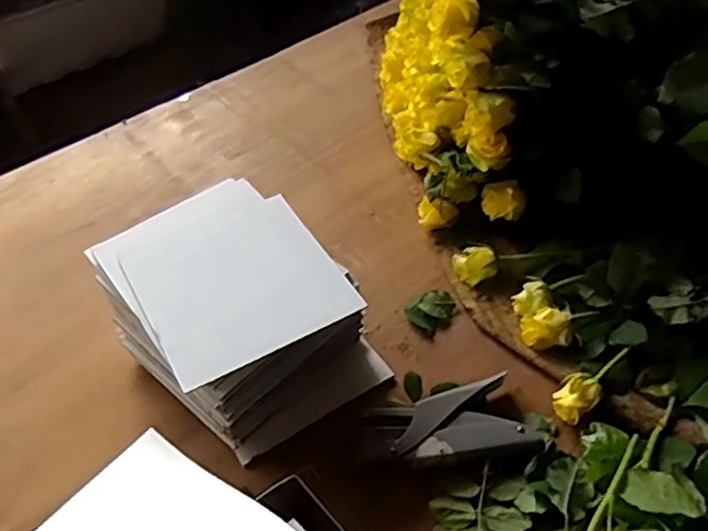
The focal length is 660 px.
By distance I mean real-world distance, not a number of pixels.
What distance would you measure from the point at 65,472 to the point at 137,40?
1918 millimetres

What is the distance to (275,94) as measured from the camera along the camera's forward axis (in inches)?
35.90

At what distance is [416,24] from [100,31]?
5.257ft

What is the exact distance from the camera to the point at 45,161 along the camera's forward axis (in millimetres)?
814

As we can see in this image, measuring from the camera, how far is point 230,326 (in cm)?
52.5

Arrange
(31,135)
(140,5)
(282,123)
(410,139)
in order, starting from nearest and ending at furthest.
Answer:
1. (410,139)
2. (282,123)
3. (31,135)
4. (140,5)

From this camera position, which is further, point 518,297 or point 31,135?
point 31,135

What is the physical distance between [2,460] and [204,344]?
213mm

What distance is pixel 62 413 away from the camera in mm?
582

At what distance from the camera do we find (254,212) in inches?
23.90

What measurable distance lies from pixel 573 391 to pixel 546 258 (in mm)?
161

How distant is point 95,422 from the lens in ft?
1.895

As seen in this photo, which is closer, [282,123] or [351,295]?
[351,295]

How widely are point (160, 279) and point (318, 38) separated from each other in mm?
588

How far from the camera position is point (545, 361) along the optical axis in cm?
61.2

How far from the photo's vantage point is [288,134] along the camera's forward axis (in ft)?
2.821

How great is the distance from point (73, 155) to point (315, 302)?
457 mm

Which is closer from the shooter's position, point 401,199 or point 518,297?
point 518,297

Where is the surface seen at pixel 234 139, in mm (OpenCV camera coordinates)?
(-155, -164, 851)

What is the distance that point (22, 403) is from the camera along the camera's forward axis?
0.586m

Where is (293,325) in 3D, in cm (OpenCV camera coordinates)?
(-4.8, 4.8, 52.8)

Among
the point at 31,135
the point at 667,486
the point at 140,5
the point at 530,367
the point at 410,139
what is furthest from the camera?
the point at 140,5

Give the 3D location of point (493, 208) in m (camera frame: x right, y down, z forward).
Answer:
(0.146, -0.060, 0.689)
